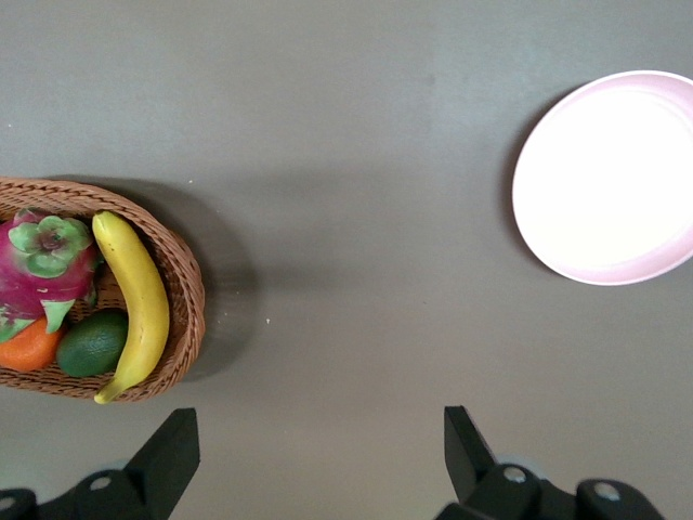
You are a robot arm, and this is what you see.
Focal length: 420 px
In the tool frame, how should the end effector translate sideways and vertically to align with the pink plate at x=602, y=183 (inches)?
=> 10.2 in right and 4.2 in up
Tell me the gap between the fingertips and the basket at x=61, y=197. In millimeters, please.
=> 390 mm
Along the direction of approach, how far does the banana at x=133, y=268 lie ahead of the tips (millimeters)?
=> 267 mm
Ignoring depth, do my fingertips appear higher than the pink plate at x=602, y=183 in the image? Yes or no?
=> No
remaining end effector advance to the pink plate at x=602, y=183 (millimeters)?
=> 250 mm
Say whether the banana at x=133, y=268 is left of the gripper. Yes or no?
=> Yes
